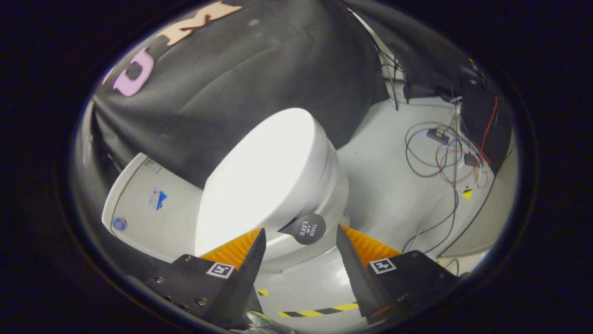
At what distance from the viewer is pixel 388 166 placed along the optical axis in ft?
2.152

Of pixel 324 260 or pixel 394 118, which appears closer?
pixel 324 260

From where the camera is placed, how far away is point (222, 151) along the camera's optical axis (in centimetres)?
65.7

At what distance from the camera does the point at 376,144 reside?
77.7cm

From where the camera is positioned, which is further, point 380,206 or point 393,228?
point 380,206

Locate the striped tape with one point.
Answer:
(319,311)

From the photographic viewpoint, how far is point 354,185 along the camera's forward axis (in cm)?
71.2

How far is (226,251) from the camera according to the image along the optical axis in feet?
0.292

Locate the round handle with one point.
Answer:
(305, 228)

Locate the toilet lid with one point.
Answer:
(264, 172)

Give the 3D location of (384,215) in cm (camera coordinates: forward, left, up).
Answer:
(52.9, -34.2, -19.5)

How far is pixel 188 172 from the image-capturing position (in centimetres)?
65.9

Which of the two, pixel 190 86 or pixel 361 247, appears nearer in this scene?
pixel 361 247

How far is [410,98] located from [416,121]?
0.334 m

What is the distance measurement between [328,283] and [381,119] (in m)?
1.082

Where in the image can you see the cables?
(440, 157)

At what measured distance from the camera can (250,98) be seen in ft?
1.752

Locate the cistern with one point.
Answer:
[148,204]

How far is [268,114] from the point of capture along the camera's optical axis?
23.98 inches

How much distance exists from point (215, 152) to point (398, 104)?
1.258 meters

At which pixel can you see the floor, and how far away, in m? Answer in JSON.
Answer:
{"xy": [389, 176], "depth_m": 0.626}

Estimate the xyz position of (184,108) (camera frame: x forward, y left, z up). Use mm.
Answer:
(453, 500, 318)

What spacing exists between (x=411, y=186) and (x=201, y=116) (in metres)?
0.974
